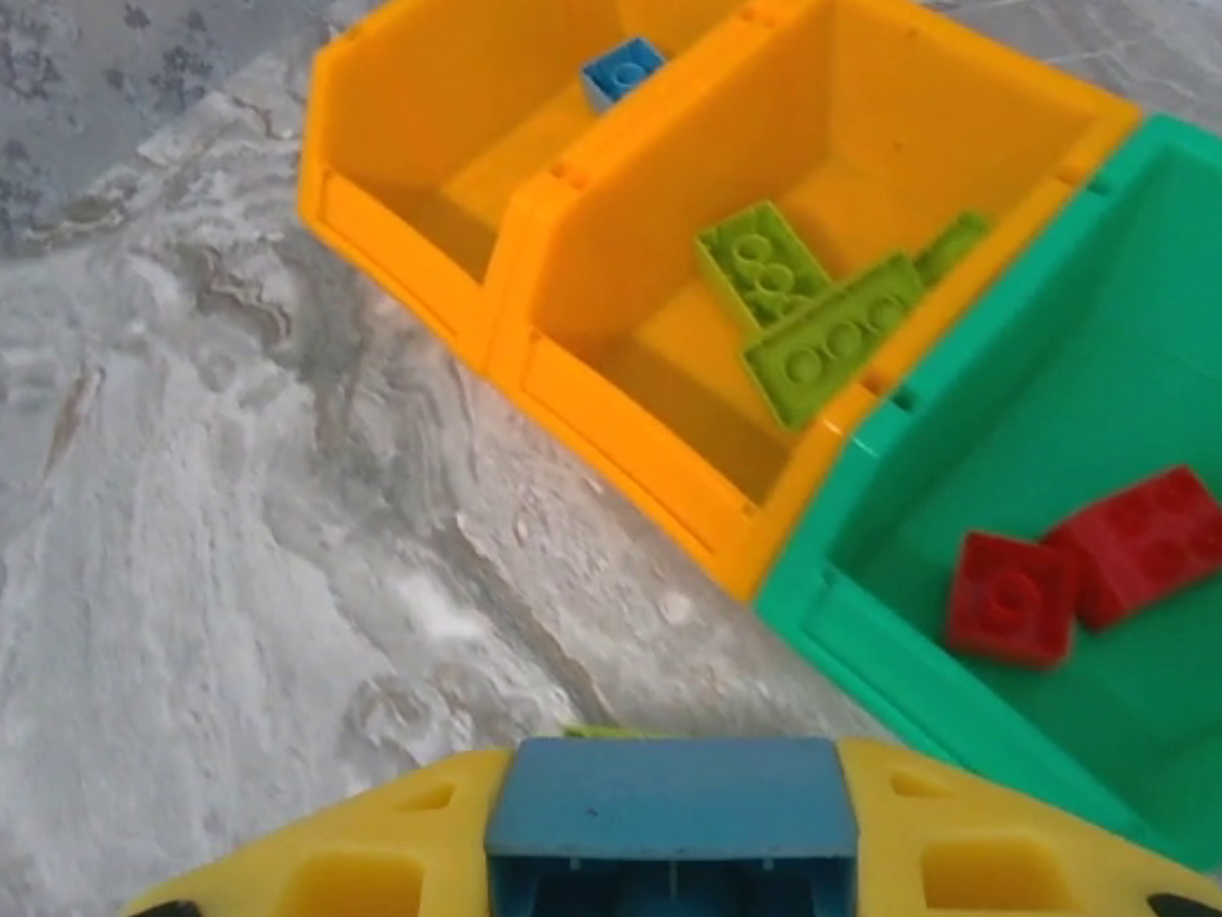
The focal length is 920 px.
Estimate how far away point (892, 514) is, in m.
0.277
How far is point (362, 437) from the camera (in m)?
0.346
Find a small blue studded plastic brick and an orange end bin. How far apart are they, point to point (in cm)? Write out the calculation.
Small blue studded plastic brick: pixel (615, 73), depth ≈ 38.0 cm
Orange end bin: pixel (850, 109), depth ≈ 34.1 cm
Difference across the image ≈ 9.4 cm
Depth difference = 38.0 - 34.1 = 3.9 cm
Straight-line distance = sqrt(difference across the image^2 + depth difference^2) = sqrt(9.4^2 + 3.9^2) = 10.2 cm
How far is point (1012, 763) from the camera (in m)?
0.224
